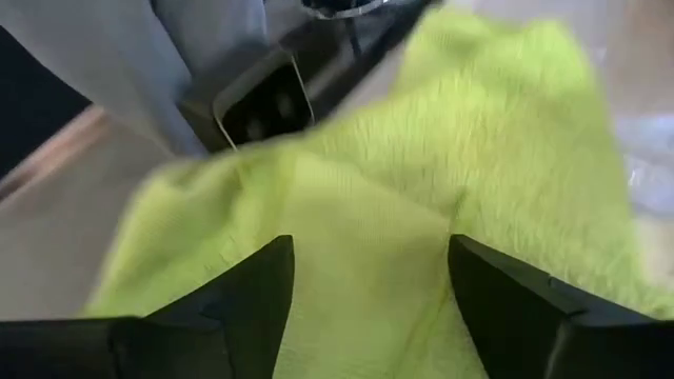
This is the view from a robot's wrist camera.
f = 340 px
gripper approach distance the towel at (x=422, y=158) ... 34 mm
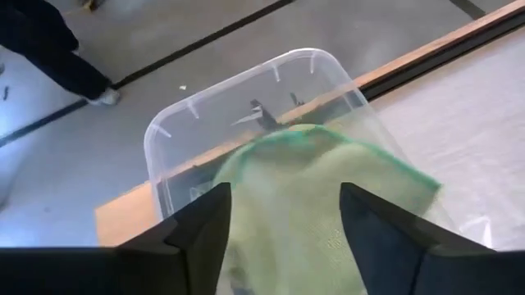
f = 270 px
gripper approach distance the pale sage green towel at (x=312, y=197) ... 72 mm
